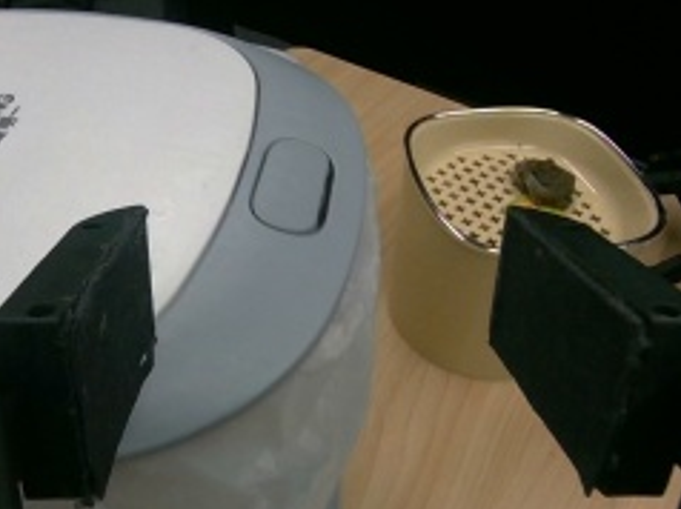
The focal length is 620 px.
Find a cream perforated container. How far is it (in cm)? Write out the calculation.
Position in the image: (467, 144)
Endpoints: (393, 314), (589, 126)
Apparent size = sqrt((589 - 393)**2 + (314 - 126)**2) = 272 px
Real size ~ 18.2 cm
Distance = focal length * real size / apparent size = 620 * 18.2 / 272 = 41.5 cm
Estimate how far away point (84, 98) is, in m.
0.201
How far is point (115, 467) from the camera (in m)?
0.133
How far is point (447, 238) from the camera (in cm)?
34.9
